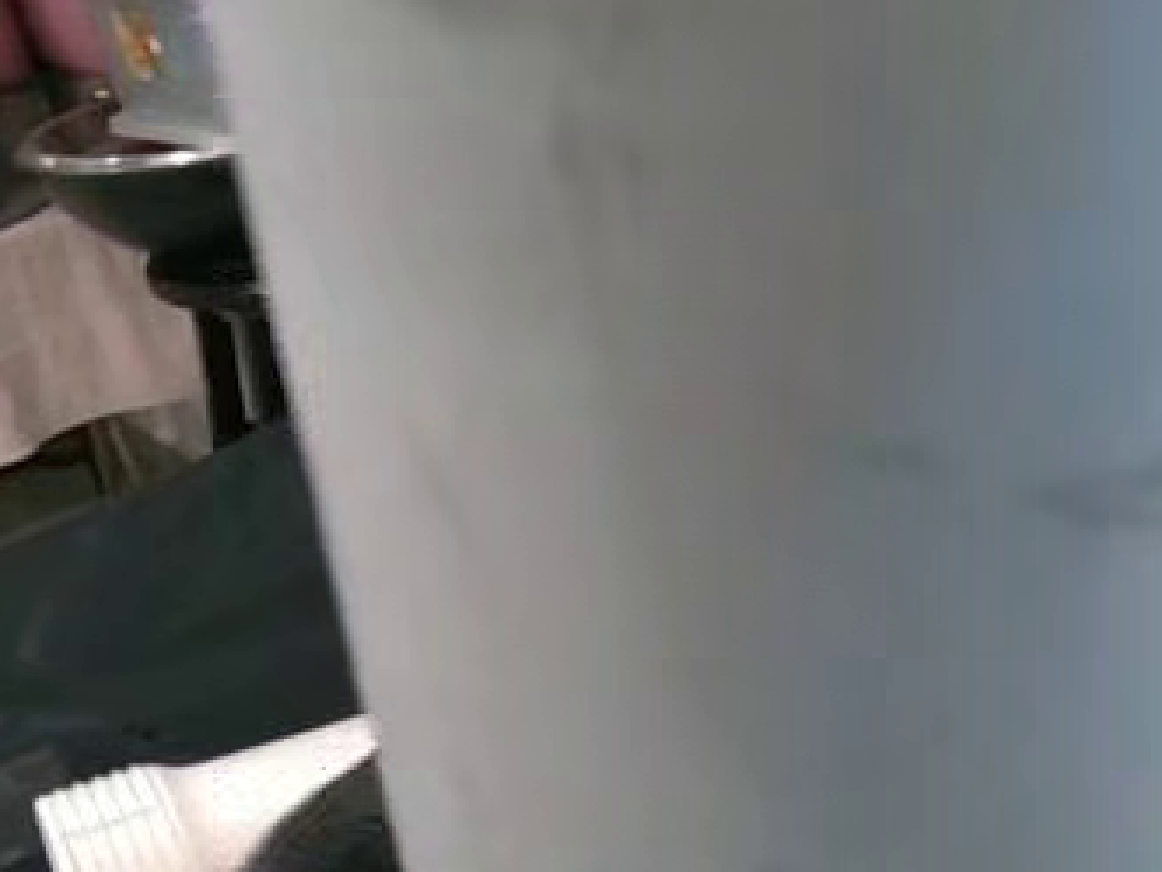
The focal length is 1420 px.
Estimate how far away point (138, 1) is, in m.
0.931
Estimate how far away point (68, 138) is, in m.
0.998
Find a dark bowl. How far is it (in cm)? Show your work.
Location: (152, 197)
Edges: (112, 235), (149, 141)
Span in pixels = √((149 - 112)² + (235 - 141)²) = 101 px
Real span ≈ 6.9 cm
Distance = focal length · real span / span in pixels = 1420 · 6.9 / 101 = 97.0 cm
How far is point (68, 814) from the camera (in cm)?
38.4
